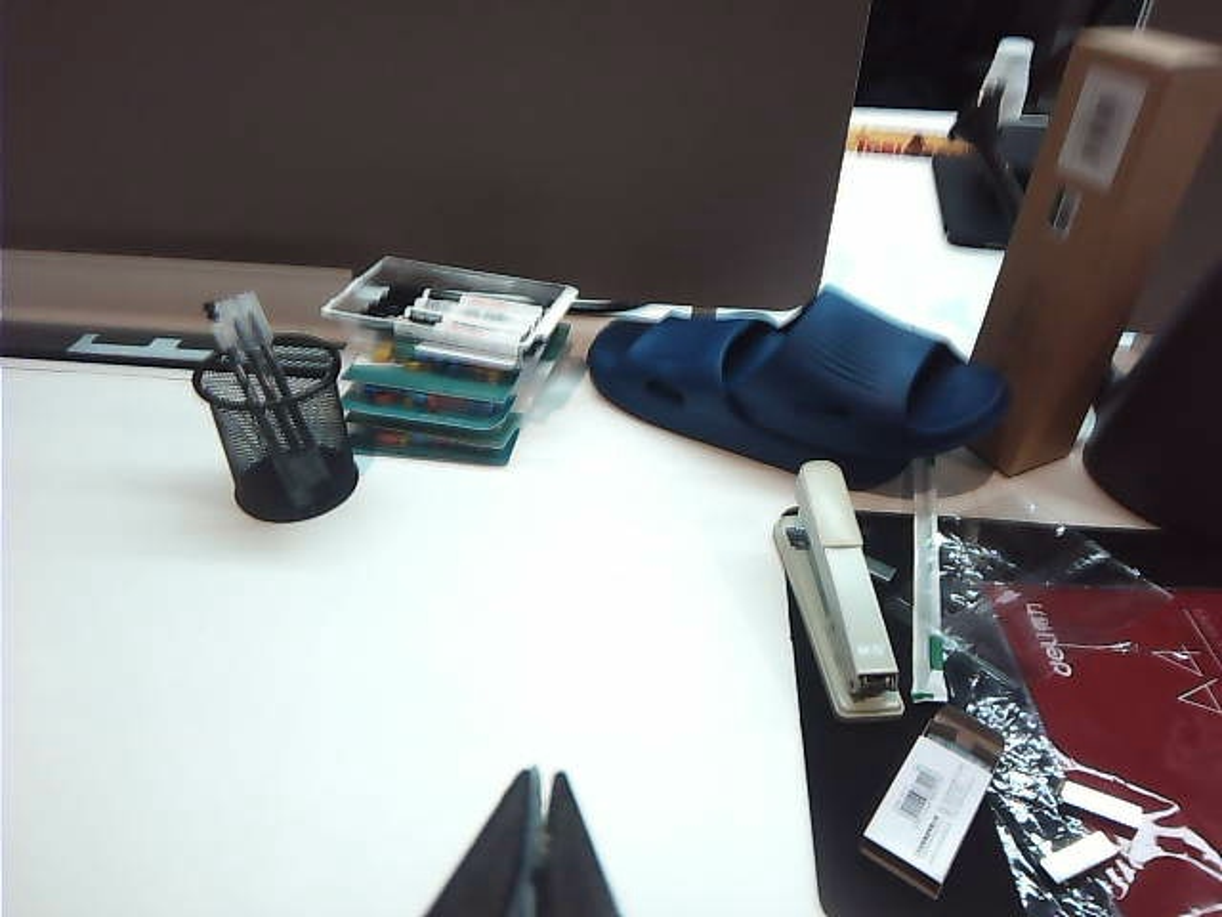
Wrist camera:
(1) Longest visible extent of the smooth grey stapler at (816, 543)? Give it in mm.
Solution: 151 mm
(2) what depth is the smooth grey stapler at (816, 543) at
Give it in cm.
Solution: 52.1 cm
